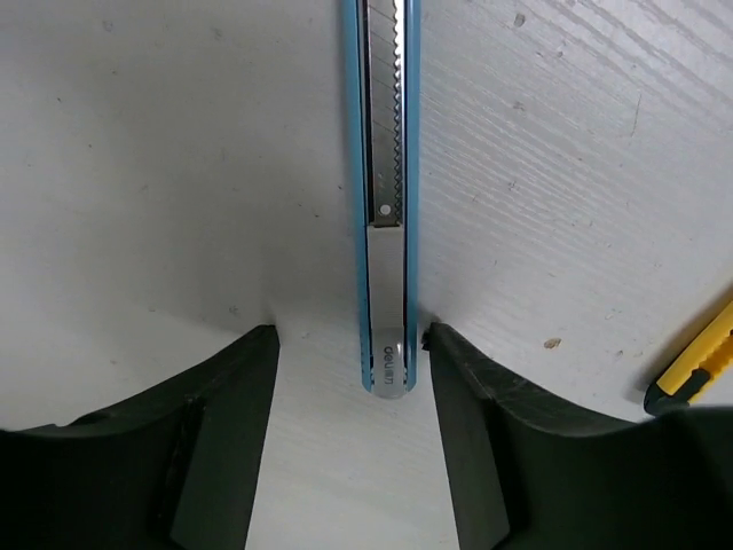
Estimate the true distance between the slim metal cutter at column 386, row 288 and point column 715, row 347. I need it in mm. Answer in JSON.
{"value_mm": 110}

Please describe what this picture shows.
The picture shows a blue and silver utility knife lying on a pale, marked surface between two dark gripper fingers, with part of a yellow and black object at the right edge.

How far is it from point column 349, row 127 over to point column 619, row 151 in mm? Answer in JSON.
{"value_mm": 73}

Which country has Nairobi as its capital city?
Nairobi is the capital city of Kenya.

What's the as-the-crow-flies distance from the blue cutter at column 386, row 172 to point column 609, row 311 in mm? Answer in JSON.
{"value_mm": 87}

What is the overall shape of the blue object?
The blue object is long, narrow and straight.

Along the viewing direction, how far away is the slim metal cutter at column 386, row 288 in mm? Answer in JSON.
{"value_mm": 131}

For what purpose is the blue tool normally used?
Cutting paper or cardboard.

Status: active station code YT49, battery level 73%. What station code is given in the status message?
The station code is YT49.

